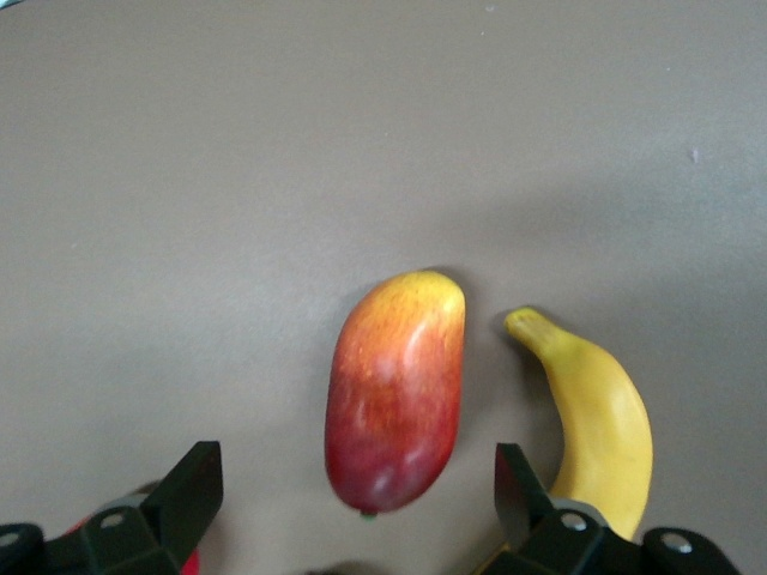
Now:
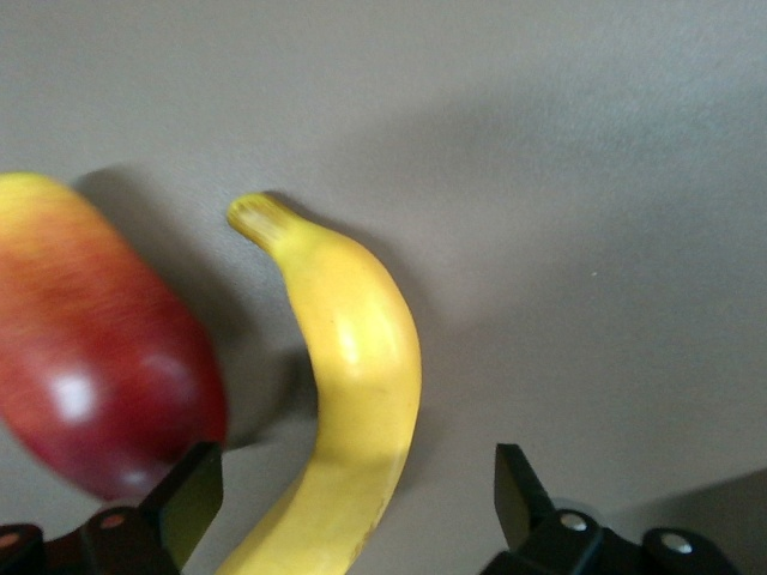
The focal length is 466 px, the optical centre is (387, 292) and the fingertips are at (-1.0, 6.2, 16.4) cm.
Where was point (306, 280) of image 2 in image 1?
[573, 374]
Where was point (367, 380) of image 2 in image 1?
[622, 450]
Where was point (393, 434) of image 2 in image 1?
[637, 492]
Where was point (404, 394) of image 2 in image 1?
[646, 463]
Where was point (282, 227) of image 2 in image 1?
[551, 334]
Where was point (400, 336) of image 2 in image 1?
[645, 419]
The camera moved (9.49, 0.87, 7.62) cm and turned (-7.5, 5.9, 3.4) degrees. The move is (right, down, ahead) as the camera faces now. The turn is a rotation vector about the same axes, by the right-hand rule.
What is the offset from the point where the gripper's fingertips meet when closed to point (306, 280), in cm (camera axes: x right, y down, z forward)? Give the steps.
In image 1: (573, 374)
Lens distortion: small
Without the rotation = (573, 374) rotated by (7.5, -5.9, -3.4) degrees = (520, 301)
Parallax in x = 520 − 306 = 214 px
Pixels from centre = 520 − 387 = 133 px
Depth = (focal length × move right − pixels from centre × move ahead) / parallax = (466 × 9.49 − 133 × 7.62) / 214 = (4422.34 − 1013.46) / 214 = 3408.88 / 214 = 15.9 cm
Right of the camera = (x − centre x) × depth / focal length = (306 − 387) × 15.9 / 466 = -2.8 cm
Down from the camera = (y − centre y) × depth / focal length = (280 − 292) × 15.9 / 466 = -0.4 cm
From the fingertips = (right, down, depth) − fingertips = (-2.8, -0.4, 15.9) − (-1.0, 6.2, 16.4) = (-1.8, -6.6, -0.5) cm
Would the fingertips close on that exact spot? no
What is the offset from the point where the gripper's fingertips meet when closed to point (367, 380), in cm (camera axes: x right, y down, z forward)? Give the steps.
In image 1: (622, 450)
Lens distortion: small
Without the rotation = (622, 450) rotated by (7.5, -5.9, -3.4) degrees = (565, 368)
Parallax in x = 565 − 367 = 198 px
Pixels from centre = 565 − 387 = 178 px
Depth = (focal length × move right − pixels from centre × move ahead) / parallax = (466 × 9.49 − 178 × 7.62) / 198 = (4422.34 − 1356.36) / 198 = 3065.98 / 198 = 15.5 cm
Right of the camera = (x − centre x) × depth / focal length = (367 − 387) × 15.5 / 466 = -0.7 cm
Down from the camera = (y − centre y) × depth / focal length = (380 − 292) × 15.5 / 466 = 2.9 cm
From the fingertips = (right, down, depth) − fingertips = (-0.7, 2.9, 15.5) − (-1.0, 6.2, 16.4) = (0.3, -3.3, -0.9) cm
Would the fingertips close on that exact spot? no
